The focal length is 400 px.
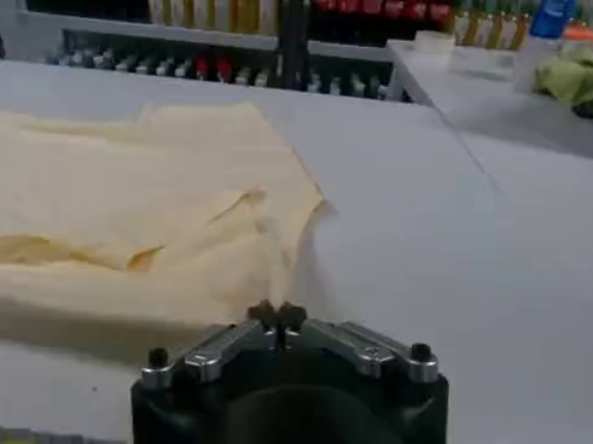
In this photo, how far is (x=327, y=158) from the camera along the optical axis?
1.615ft

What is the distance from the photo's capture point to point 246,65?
5.021ft

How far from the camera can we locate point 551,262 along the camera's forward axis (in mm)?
374

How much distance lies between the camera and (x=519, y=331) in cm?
29.8

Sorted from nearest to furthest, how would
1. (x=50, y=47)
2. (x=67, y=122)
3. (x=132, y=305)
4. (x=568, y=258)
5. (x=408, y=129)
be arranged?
(x=132, y=305), (x=568, y=258), (x=67, y=122), (x=408, y=129), (x=50, y=47)

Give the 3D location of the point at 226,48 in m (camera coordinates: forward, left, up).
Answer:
(1.491, 0.265, 0.648)

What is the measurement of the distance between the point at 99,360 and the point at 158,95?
1.542 feet

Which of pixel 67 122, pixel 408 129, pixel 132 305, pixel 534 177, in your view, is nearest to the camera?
pixel 132 305

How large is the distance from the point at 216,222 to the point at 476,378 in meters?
0.219

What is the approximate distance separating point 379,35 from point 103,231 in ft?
4.203

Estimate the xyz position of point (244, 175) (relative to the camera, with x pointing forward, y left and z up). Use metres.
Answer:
(0.420, 0.056, 0.049)

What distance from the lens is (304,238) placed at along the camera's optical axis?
1.163 feet

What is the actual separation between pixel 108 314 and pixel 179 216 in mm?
118

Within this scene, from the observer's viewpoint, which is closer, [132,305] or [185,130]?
[132,305]

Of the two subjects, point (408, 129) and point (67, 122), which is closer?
point (67, 122)

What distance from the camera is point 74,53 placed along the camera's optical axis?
1.444 meters

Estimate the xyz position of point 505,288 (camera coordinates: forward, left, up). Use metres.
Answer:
(0.334, -0.168, -0.054)

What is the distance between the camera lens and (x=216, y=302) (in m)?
0.260

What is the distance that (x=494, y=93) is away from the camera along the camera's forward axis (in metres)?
0.827

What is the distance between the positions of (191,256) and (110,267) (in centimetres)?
6.0

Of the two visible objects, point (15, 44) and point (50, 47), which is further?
point (50, 47)

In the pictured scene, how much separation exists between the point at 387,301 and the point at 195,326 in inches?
5.68

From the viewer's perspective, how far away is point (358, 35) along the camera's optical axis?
1.352 meters
